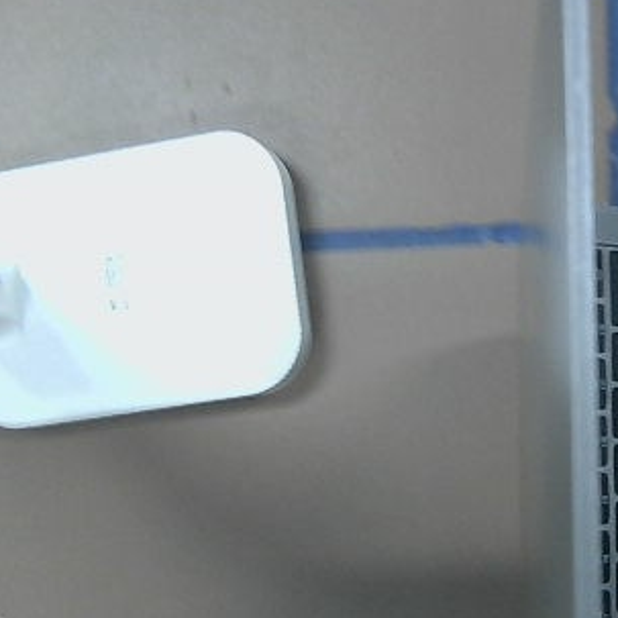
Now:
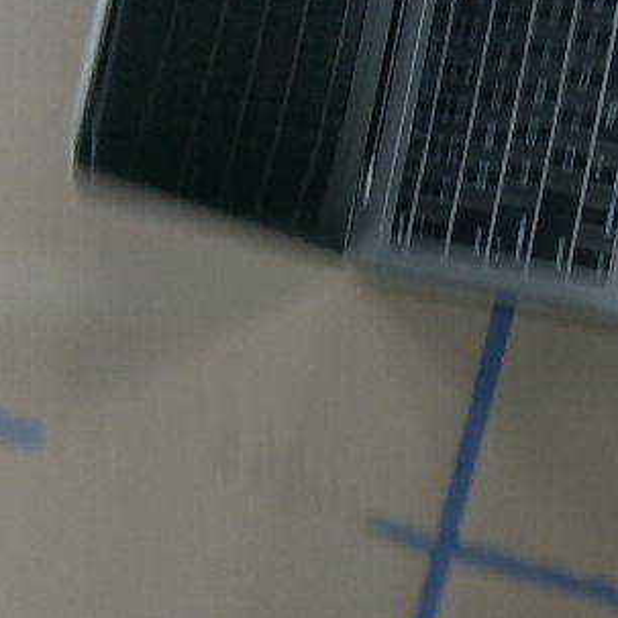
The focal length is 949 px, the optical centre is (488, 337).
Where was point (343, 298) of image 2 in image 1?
out of view
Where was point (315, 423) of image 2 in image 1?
out of view
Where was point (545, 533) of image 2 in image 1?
out of view
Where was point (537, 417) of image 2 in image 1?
out of view
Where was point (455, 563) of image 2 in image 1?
out of view
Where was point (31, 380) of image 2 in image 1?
out of view
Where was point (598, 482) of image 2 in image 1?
out of view
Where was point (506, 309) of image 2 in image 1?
out of view
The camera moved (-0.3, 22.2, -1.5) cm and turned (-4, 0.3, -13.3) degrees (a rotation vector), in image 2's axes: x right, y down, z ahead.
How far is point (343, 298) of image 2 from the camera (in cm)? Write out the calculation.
In image 1: out of view, so can't triangulate
Estimated depth ≈ 44.7 cm
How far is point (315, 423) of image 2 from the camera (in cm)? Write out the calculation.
In image 1: out of view, so can't triangulate
Estimated depth ≈ 44.7 cm
